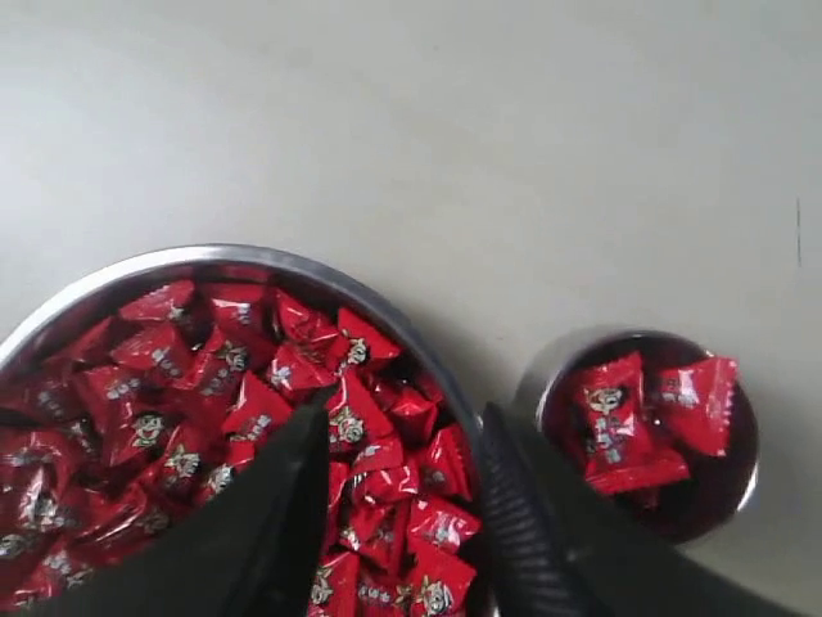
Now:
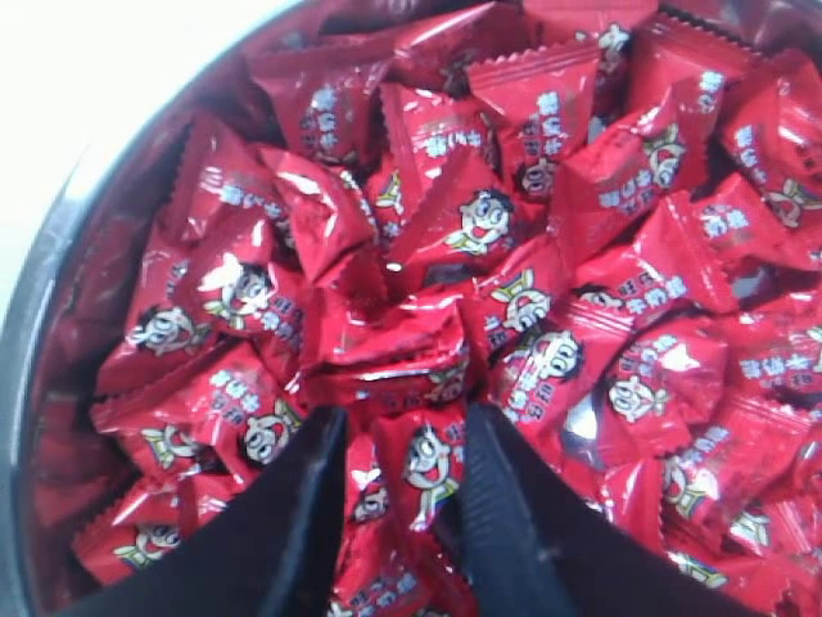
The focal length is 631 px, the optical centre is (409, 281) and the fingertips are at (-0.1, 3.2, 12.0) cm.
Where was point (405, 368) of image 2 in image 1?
[120, 525]
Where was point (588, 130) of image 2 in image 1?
[190, 356]
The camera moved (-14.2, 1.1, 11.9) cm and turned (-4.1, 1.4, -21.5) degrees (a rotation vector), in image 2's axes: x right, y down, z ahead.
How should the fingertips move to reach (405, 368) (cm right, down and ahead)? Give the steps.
Same point in image 1: (120, 525)
Lens distortion: small
With the camera's turn undone = (120, 525) rotated by (4.1, -1.4, 21.5) degrees = (46, 355)
Shift in x = 46 - 405 = -359 px
Pixels from centre = 46 - 409 = -363 px
Depth = (focal length * move right - pixels from centre * move ahead) / shift = (631 * (-14.2) - (-363) * 11.9) / (-359) = (-8960.2 - (-4319.7)) / (-359) = -4640.5 / (-359) = 12.9 cm
Right of the camera = (x - centre x) * depth / focal length = (405 - 409) * 12.9 / 631 = -0.1 cm
Down from the camera = (y - centre y) * depth / focal length = (368 - 281) * 12.9 / 631 = 1.8 cm
From the fingertips = (right, down, depth) - fingertips = (-0.1, 1.8, 12.9) - (-0.1, 3.2, 12.0) = (0.0, -1.4, 0.9) cm
Between the fingers? maybe
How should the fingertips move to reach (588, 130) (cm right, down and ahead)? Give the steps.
Same point in image 1: (190, 356)
Lens distortion: small
With the camera's turn undone = (190, 356) rotated by (4.1, -1.4, 21.5) degrees = (169, 223)
Shift in x = 169 - 588 = -419 px
Pixels from centre = 169 - 409 = -240 px
Depth = (focal length * move right - pixels from centre * move ahead) / shift = (631 * (-14.2) - (-240) * 11.9) / (-419) = (-8960.2 - (-2856)) / (-419) = -6104.2 / (-419) = 14.6 cm
Right of the camera = (x - centre x) * depth / focal length = (588 - 409) * 14.6 / 631 = 4.1 cm
Down from the camera = (y - centre y) * depth / focal length = (130 - 281) * 14.6 / 631 = -3.5 cm
From the fingertips = (right, down, depth) - fingertips = (4.1, -3.5, 14.6) - (-0.1, 3.2, 12.0) = (4.2, -6.7, 2.6) cm
Between the fingers? no
